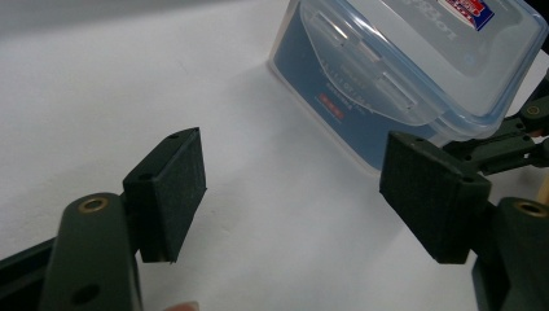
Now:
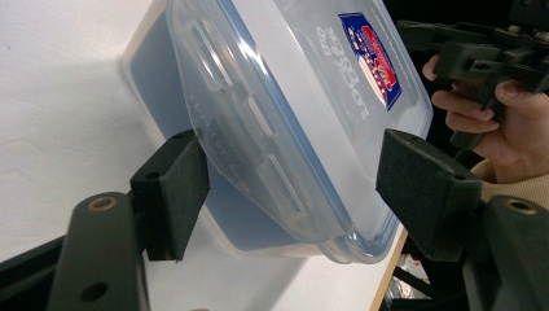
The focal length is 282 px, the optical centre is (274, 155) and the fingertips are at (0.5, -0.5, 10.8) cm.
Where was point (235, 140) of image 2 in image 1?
[357, 75]
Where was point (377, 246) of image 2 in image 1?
[489, 118]
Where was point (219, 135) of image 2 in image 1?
[345, 78]
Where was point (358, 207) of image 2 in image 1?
[462, 96]
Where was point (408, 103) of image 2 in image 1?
[507, 22]
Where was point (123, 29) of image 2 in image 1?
[265, 45]
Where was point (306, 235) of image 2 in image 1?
[420, 119]
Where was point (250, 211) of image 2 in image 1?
[378, 125]
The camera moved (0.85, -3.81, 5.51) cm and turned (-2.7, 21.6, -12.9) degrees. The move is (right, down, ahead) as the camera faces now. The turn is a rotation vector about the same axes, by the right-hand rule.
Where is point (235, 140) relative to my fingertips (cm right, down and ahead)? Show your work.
In image 1: (357, 75)
Lens distortion: small
With the camera's turn undone = (357, 75) rotated by (2.7, -21.6, 12.9) degrees = (266, 73)
Disparity in y = 73 - 140 = -67 px
Pixels from centre = 73 - 155 = -82 px
Depth = (focal length * move down - pixels from centre * move ahead) / disparity = (282 * (-3.81) - (-82) * 5.51) / (-67) = (-1074.42 - (-451.82)) / (-67) = -622.6 / (-67) = 9.3 cm
Right of the camera = (x - centre x) * depth / focal length = (235 - 274) * 9.3 / 282 = -1.3 cm
Down from the camera = (y - centre y) * depth / focal length = (140 - 155) * 9.3 / 282 = -0.5 cm
Offset = (right, down, depth) - fingertips = (-1.3, -0.5, 9.3) - (0.5, -0.5, 10.8) = (-1.8, 0.0, -1.5) cm
Would closing now pinch that exact spot? yes
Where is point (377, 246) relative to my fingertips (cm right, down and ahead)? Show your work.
In image 1: (489, 118)
Lens distortion: small
With the camera's turn undone = (489, 118) rotated by (2.7, -21.6, 12.9) degrees = (358, 142)
Disparity in y = 142 - 246 = -104 px
Pixels from centre = 142 - 155 = -13 px
Depth = (focal length * move down - pixels from centre * move ahead) / disparity = (282 * (-3.81) - (-13) * 5.51) / (-104) = (-1074.42 - (-71.63)) / (-104) = -1002.79 / (-104) = 9.6 cm
Right of the camera = (x - centre x) * depth / focal length = (377 - 274) * 9.6 / 282 = 3.5 cm
Down from the camera = (y - centre y) * depth / focal length = (246 - 155) * 9.6 / 282 = 3.1 cm
Offset = (right, down, depth) - fingertips = (3.5, 3.1, 9.6) - (0.5, -0.5, 10.8) = (3.0, 3.6, -1.2) cm
Would closing now pinch that exact spot? no
